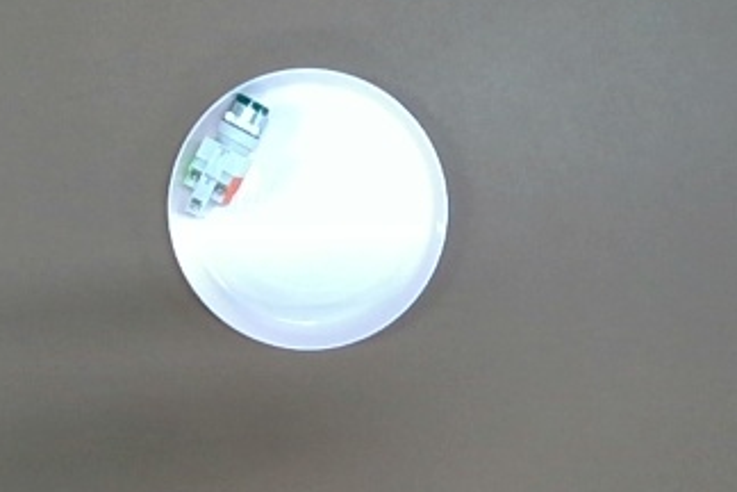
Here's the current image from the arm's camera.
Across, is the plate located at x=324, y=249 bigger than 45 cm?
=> no
